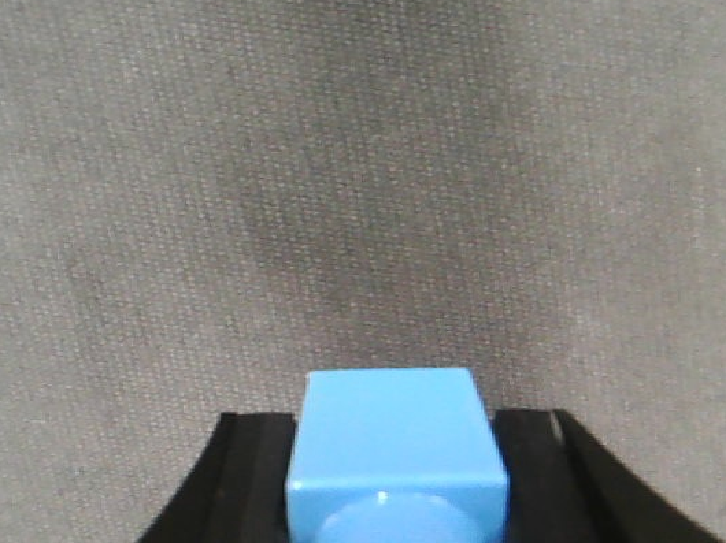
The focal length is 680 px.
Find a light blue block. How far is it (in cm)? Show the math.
Location: (396, 487)
Edges: (286, 495), (505, 499)
Apparent span = sqrt((505 - 286)^2 + (499 - 495)^2) = 219 px
Actual span: about 2.8 cm
Depth = focal length * actual span / apparent span = 680 * 2.8 / 219 = 8.7 cm
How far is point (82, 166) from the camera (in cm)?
17.0
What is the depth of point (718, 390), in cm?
18.0
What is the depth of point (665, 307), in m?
0.176
